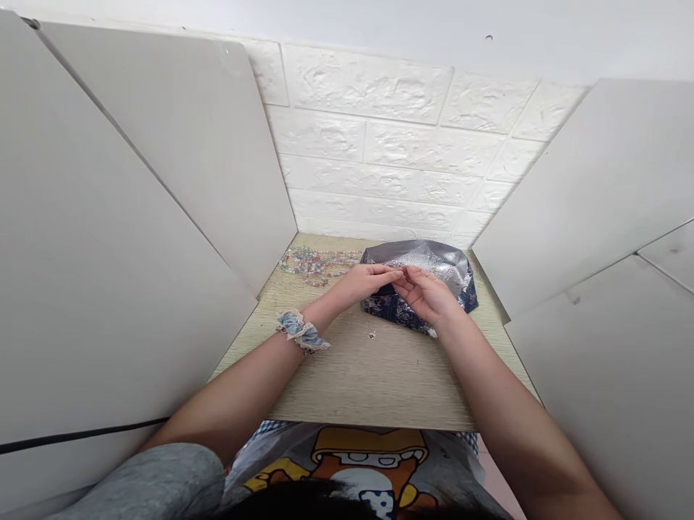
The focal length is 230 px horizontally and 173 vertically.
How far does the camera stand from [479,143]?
1.004 feet

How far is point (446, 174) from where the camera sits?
1.167 feet

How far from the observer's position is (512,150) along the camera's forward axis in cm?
30.6

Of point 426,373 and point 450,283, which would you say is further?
point 450,283

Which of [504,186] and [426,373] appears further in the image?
[504,186]

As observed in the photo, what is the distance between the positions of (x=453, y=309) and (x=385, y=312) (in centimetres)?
10.5

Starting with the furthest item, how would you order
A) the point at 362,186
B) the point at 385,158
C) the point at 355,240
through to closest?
the point at 355,240 > the point at 362,186 > the point at 385,158

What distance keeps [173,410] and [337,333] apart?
0.182 meters

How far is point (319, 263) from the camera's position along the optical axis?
0.442 metres

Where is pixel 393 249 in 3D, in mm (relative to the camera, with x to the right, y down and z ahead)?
(89, -26, 432)

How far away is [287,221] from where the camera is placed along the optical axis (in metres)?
0.461

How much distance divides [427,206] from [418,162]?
0.342ft

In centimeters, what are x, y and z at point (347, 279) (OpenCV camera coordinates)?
(0.2, 3.3, 29.8)

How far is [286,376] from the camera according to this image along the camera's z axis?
26.1 centimetres

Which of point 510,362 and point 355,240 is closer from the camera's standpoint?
point 510,362

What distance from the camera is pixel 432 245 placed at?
42.8cm

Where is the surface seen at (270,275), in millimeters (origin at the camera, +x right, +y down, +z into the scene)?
(-131, 37, 426)

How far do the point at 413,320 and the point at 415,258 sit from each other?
17.0cm

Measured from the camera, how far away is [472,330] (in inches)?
10.52

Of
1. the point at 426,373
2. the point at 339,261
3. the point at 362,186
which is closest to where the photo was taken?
the point at 426,373

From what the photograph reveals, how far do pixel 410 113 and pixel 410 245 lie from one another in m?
0.259

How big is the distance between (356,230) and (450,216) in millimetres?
196

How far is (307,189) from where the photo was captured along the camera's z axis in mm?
429
